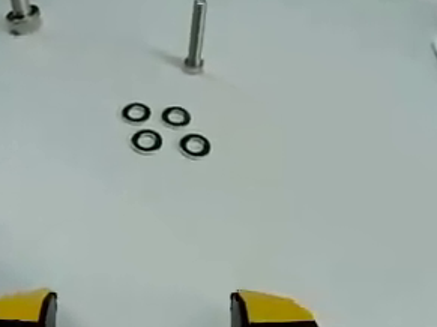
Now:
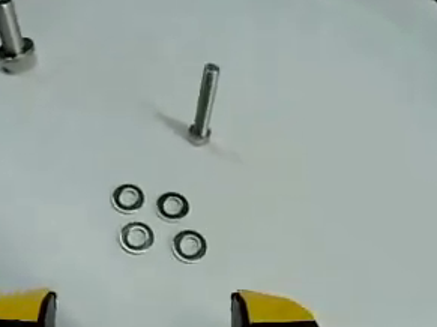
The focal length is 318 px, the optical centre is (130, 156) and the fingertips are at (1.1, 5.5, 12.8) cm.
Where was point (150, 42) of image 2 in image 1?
[144, 3]
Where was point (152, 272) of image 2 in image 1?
[160, 171]
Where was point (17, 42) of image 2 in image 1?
[25, 6]
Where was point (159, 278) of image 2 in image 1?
[167, 179]
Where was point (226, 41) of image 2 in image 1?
[211, 1]
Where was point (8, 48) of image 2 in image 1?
[16, 11]
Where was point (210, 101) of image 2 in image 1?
[201, 31]
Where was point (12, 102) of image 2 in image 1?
[22, 56]
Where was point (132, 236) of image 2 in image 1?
[142, 141]
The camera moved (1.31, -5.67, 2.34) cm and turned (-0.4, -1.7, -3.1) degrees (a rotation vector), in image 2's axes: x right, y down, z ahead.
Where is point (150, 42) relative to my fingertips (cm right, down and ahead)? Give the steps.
In image 1: (144, 3)
Lens distortion: too large to triangulate
Depth by eye ~ 29.4 cm
Right of the camera ~ 1.9 cm
Down from the camera ~ -11.0 cm
From the fingertips = (right, down, depth) - fingertips = (1.9, -11.0, 29.4) - (1.1, 5.5, 12.8) = (0.8, -16.5, 16.6) cm
Is that point where the fingertips would close? no
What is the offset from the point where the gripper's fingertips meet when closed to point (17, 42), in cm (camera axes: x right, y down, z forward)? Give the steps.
In image 1: (25, 6)
Lens distortion: too large to triangulate
Depth by eye ~ 25.9 cm
Right of the camera ~ -10.2 cm
Down from the camera ~ -10.2 cm
From the fingertips = (right, down, depth) - fingertips = (-10.2, -10.2, 25.9) - (1.1, 5.5, 12.8) = (-11.3, -15.7, 13.1) cm
Is that point where the fingertips would close? no
